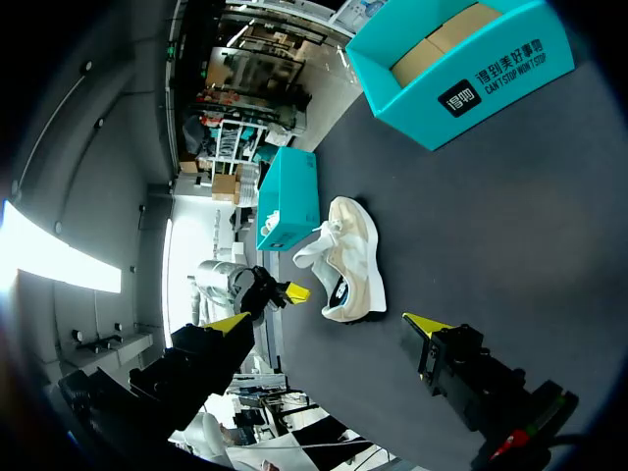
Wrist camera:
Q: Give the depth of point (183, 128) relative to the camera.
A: Roughly 235.8 cm.
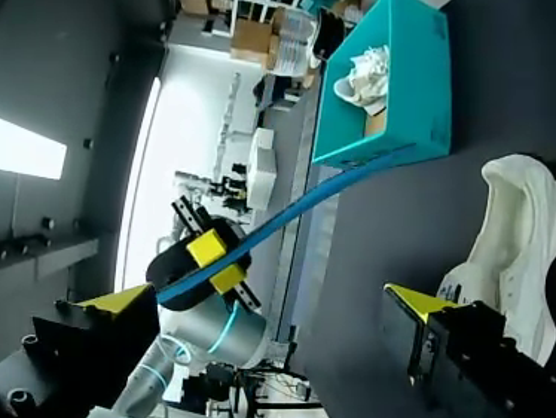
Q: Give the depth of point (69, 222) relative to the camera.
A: Roughly 399.2 cm.
